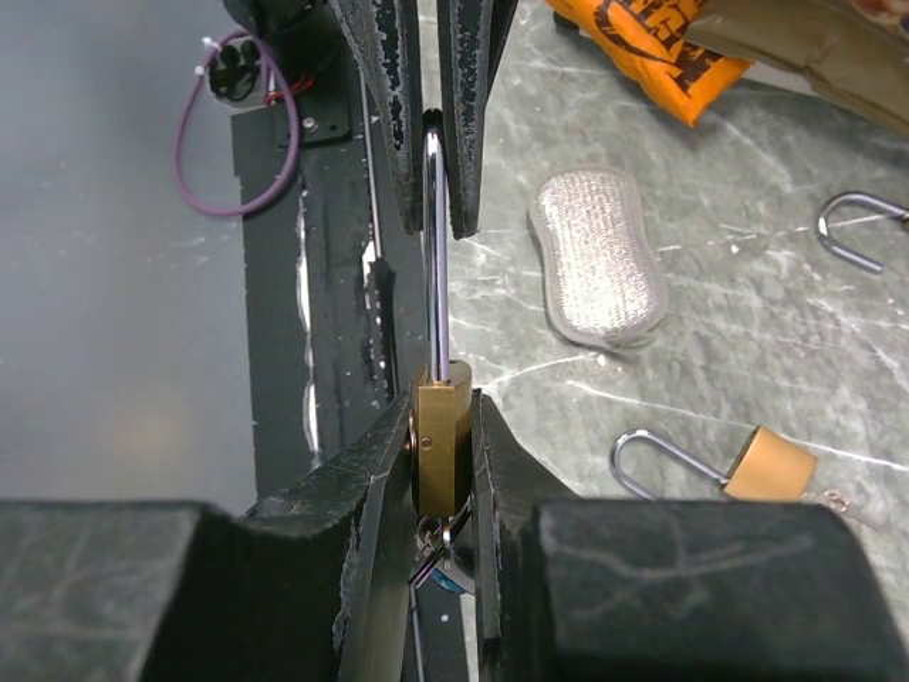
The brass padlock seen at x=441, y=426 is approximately 1 centimetre in width.
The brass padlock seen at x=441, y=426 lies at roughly 11 centimetres from the camera.
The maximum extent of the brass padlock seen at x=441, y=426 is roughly 3 centimetres.
